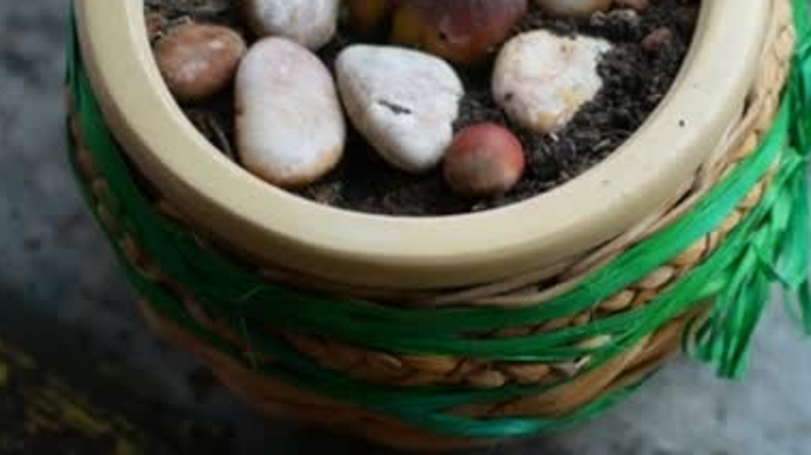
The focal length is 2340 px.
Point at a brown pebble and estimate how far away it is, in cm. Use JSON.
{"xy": [462, 1], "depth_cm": 53.8}
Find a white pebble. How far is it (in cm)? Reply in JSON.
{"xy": [286, 114], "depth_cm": 52.6}
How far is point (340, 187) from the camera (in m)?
0.538
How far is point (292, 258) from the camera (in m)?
0.497
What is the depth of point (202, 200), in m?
0.497
